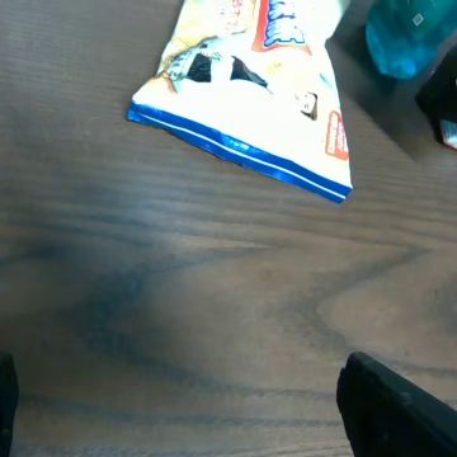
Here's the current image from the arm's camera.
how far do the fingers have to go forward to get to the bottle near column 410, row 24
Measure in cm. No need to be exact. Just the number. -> 24
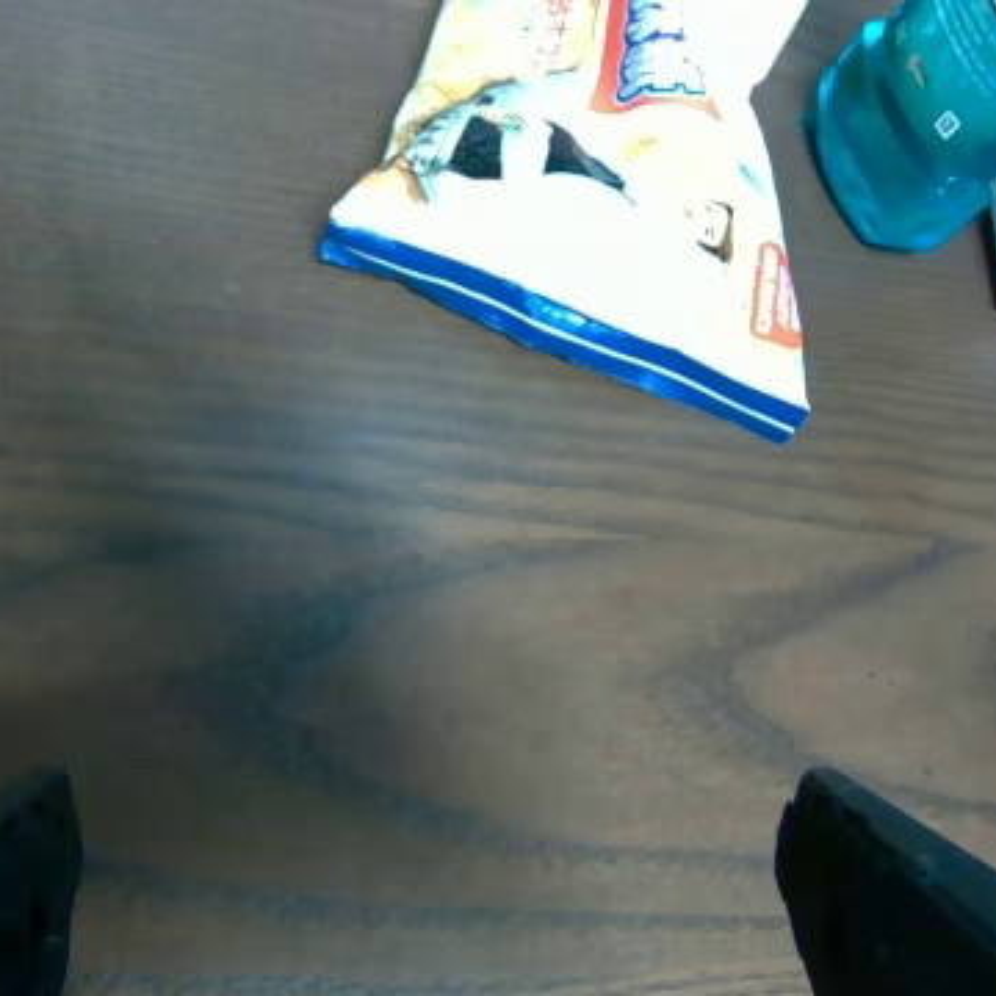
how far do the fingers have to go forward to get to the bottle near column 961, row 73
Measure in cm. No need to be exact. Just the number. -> 22
